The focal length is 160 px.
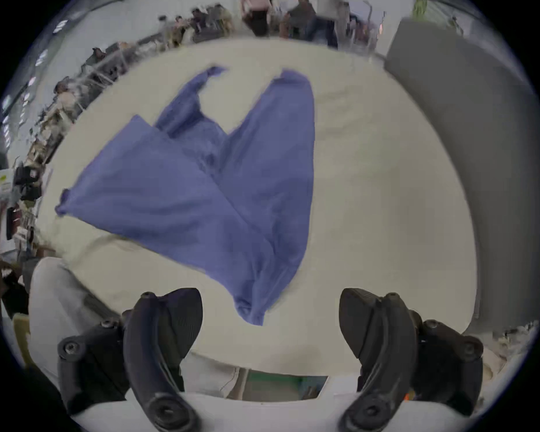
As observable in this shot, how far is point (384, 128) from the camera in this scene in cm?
33.6

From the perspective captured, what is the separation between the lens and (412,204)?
25.5cm

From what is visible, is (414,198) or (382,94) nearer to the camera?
(414,198)

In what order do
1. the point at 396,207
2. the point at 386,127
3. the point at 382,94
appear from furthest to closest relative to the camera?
1. the point at 382,94
2. the point at 386,127
3. the point at 396,207

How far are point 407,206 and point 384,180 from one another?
7.1 cm

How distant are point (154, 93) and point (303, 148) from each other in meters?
0.59

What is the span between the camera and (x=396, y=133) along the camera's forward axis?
0.34 metres

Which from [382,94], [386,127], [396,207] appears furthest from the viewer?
[382,94]

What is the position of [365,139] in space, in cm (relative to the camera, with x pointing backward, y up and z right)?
(-30.9, 17.5, 21.8)

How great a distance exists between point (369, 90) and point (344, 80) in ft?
0.34

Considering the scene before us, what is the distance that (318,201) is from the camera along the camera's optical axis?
0.845ft

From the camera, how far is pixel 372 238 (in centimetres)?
23.8

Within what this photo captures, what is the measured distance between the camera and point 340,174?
269mm

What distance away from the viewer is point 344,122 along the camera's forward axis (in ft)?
1.07

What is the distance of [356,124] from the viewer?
328 millimetres

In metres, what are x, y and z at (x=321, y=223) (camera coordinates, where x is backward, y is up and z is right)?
(-0.248, -0.012, 0.080)

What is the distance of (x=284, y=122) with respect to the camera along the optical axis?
319 millimetres

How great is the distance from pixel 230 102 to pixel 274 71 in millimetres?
260

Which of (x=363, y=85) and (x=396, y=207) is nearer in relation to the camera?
(x=396, y=207)

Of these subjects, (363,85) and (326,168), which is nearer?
(326,168)

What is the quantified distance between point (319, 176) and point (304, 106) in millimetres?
215

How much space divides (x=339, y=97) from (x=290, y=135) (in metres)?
0.26

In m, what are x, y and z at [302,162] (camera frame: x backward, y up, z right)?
(-0.282, 0.096, 0.059)
